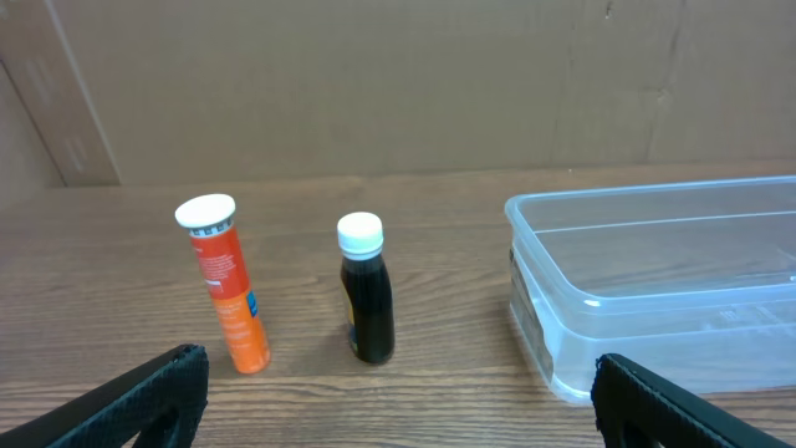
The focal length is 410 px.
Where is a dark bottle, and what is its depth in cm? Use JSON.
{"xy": [363, 271], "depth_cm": 26.8}
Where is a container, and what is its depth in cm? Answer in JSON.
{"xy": [653, 266], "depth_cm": 36.9}
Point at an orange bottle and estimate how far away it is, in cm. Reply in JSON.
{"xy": [203, 215], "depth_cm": 23.8}
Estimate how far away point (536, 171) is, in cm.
60.1
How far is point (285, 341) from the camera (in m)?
0.330
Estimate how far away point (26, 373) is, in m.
0.311
